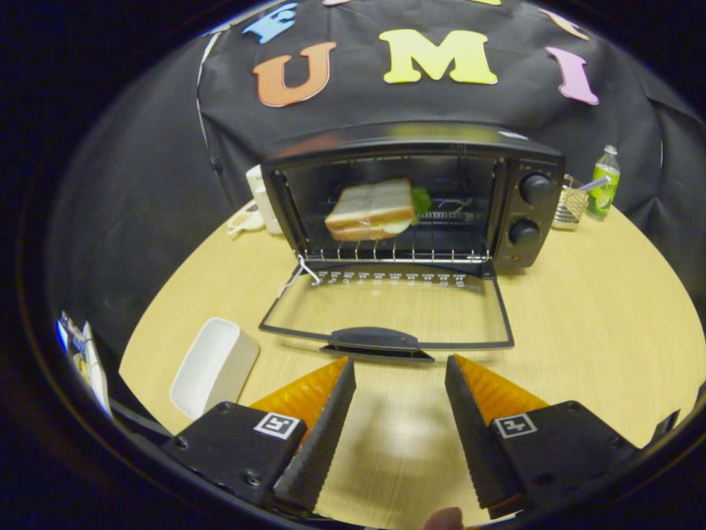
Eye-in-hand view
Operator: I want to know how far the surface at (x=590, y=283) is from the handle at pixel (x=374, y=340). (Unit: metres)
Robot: around 0.33 metres
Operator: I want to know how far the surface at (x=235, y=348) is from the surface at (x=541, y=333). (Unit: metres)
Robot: around 0.34 metres
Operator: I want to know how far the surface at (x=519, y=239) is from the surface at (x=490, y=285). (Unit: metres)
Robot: around 0.09 metres
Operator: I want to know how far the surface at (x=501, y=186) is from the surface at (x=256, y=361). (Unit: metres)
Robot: around 0.34 metres
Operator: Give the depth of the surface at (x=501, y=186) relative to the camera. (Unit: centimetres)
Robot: around 19 centimetres
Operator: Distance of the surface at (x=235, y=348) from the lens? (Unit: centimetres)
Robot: around 22 centimetres
